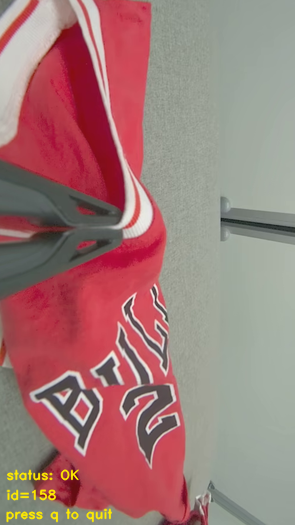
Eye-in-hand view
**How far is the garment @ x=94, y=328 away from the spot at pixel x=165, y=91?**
roughly 214 mm

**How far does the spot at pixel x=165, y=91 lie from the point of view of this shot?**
roughly 239 mm

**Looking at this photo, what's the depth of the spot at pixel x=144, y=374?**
roughly 175 mm

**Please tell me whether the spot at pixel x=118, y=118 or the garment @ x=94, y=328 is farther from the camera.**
the spot at pixel x=118, y=118

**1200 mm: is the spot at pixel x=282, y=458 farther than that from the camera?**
no

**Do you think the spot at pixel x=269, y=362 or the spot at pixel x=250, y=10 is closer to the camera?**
the spot at pixel x=250, y=10

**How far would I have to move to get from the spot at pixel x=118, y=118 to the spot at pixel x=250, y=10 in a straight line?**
roughly 595 mm

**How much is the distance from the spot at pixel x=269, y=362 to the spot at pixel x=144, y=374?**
roughly 730 mm

